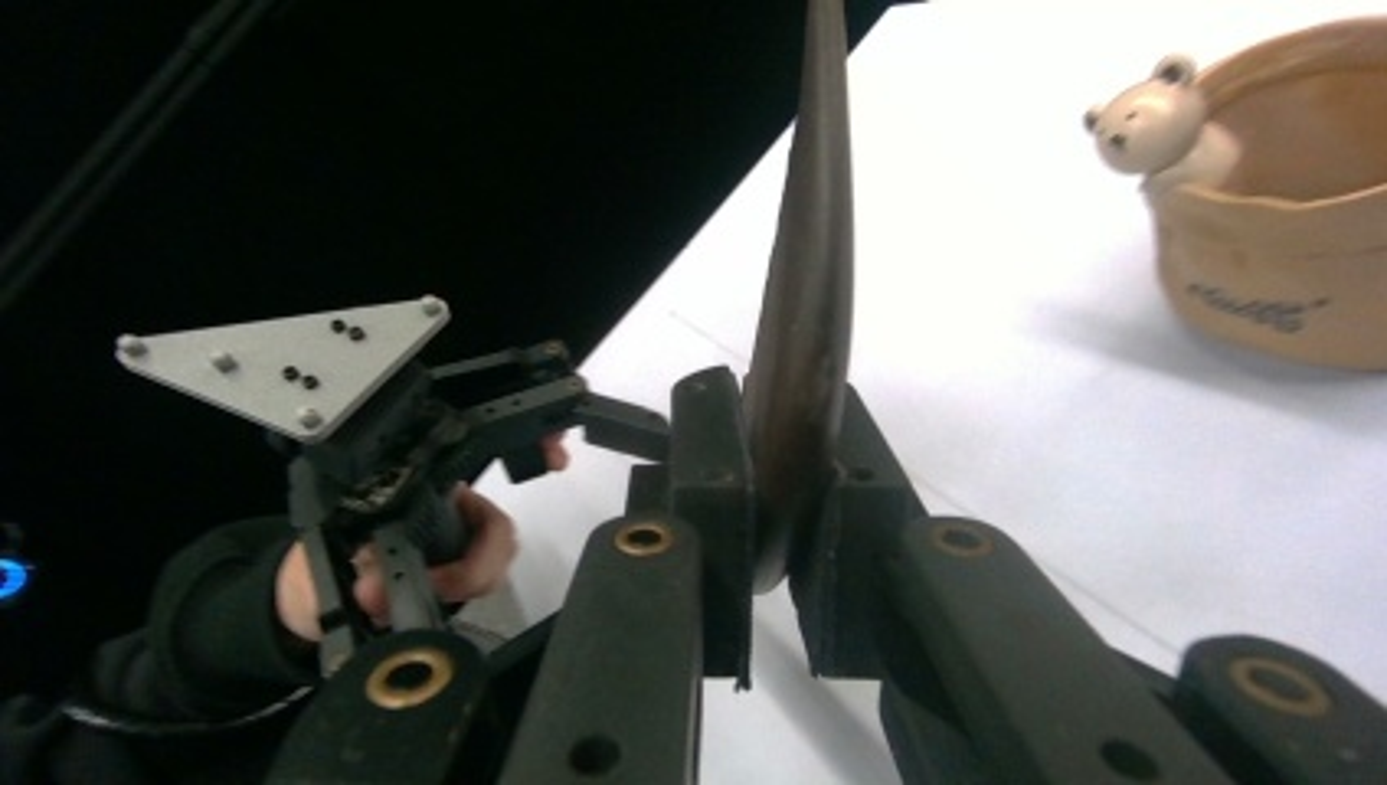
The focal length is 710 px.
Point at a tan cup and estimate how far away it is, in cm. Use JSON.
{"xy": [1290, 246], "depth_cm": 18.7}
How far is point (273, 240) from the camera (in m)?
0.981
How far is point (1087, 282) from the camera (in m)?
0.298
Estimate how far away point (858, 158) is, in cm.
46.4
